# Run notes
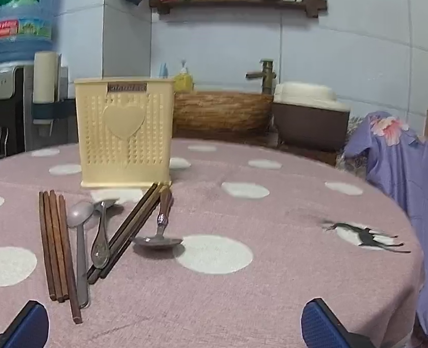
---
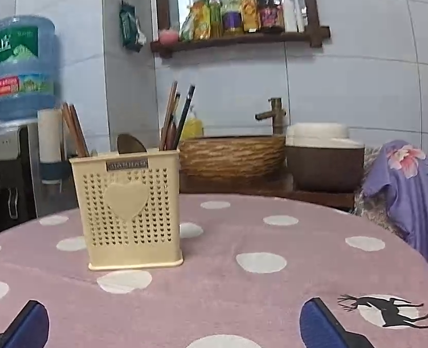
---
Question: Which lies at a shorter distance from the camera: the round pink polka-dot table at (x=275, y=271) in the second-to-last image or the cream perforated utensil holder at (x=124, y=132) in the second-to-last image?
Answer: round pink polka-dot table

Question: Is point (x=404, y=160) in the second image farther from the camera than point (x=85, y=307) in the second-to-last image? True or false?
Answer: True

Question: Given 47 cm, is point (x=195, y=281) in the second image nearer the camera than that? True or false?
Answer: True

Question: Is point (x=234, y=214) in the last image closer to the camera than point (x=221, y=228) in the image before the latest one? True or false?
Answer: False

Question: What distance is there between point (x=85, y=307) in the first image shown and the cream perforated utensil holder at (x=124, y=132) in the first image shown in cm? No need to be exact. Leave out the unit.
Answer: 28

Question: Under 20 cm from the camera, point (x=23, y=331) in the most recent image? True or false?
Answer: True

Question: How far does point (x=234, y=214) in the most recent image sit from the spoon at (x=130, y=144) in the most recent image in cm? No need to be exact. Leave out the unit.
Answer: 31

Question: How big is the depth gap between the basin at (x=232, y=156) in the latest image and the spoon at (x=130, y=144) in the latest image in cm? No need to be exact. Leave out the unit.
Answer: 51

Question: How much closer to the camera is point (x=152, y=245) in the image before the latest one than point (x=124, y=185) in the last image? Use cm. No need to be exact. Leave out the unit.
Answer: 13

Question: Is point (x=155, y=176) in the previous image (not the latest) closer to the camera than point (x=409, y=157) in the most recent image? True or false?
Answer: True

